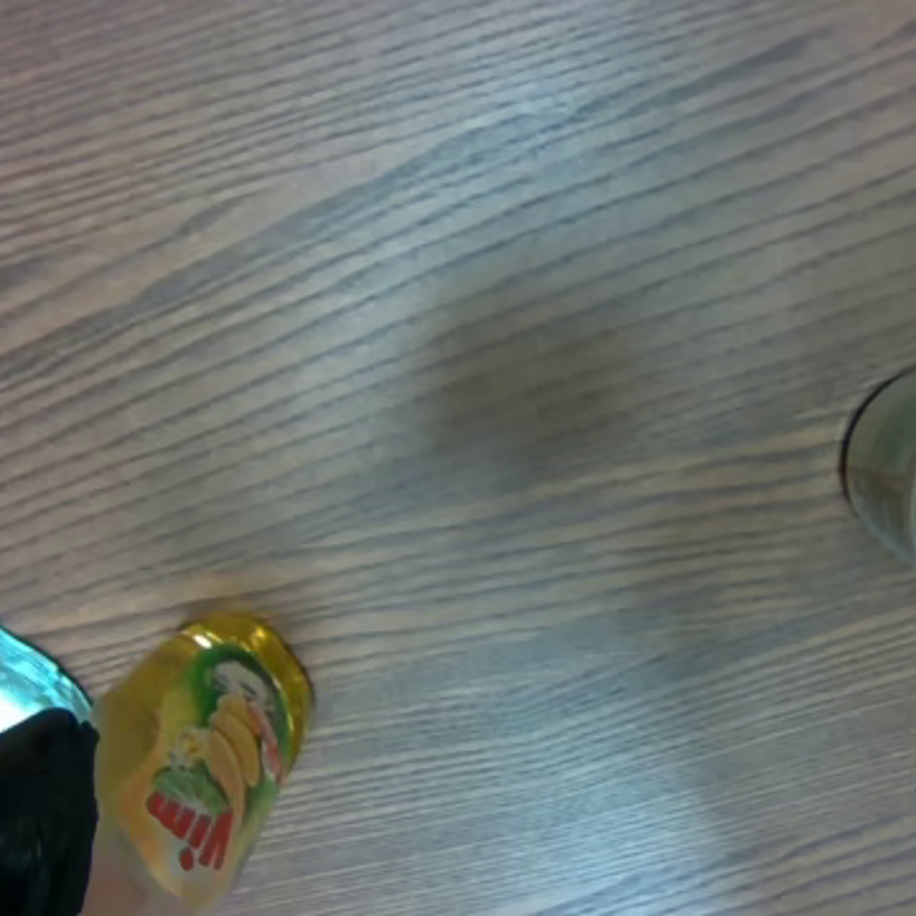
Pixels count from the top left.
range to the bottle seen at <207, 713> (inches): 9.6
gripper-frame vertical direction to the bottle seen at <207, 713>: down
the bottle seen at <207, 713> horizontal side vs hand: left
